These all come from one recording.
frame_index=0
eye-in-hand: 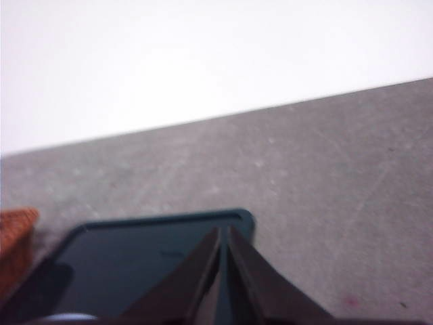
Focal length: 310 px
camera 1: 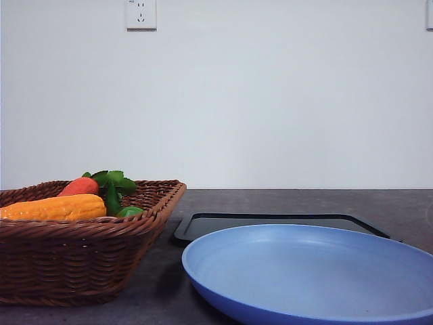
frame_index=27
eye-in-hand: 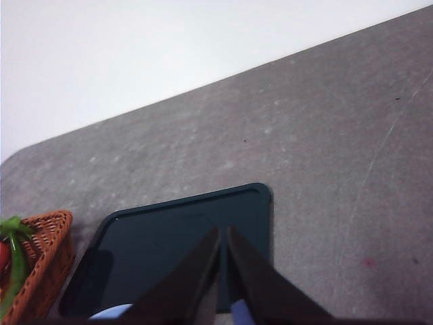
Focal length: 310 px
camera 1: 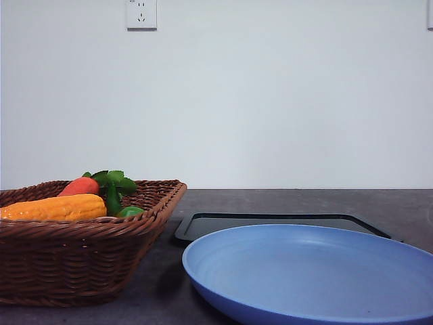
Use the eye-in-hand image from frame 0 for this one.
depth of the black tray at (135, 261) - 0.345 m
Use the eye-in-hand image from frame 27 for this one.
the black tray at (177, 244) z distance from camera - 0.376 m
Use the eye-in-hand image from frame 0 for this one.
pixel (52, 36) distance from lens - 0.732 m
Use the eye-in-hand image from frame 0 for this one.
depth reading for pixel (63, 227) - 0.461 m
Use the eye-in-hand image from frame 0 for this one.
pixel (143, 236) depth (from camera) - 0.384 m
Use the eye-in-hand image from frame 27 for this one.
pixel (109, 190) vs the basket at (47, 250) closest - the basket at (47, 250)
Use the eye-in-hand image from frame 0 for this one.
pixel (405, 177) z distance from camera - 0.370 m
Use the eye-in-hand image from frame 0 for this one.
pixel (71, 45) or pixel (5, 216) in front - pixel (5, 216)
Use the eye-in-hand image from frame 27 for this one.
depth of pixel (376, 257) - 0.278 m
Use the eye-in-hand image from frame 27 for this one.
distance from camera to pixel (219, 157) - 0.493 m
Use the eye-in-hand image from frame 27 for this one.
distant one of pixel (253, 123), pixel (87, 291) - pixel (253, 123)
